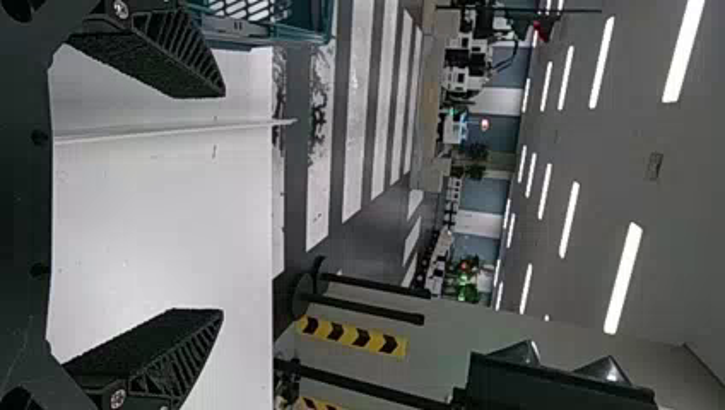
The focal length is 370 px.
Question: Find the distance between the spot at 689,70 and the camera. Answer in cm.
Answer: 307.0 cm

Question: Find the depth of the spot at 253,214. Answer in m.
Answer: 0.578 m

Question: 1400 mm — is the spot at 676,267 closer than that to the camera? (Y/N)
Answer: N

